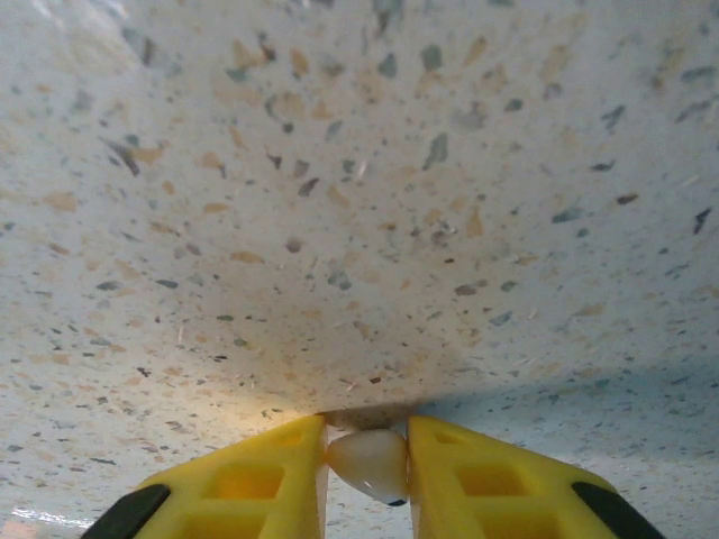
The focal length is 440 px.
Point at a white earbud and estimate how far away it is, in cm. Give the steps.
Location: (362, 463)
Opposite edges: (366, 430), (367, 496)
Apparent span = √((367 - 366)² + (496 - 430)²) = 66 px
True span ≈ 1.3 cm
Distance = focal length · true span / apparent span = 440 · 1.3 / 66 = 8.7 cm
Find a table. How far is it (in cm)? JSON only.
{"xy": [360, 225], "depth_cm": 5.4}
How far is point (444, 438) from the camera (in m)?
0.080
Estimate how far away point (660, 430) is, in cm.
10.2
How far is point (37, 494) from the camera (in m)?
0.116
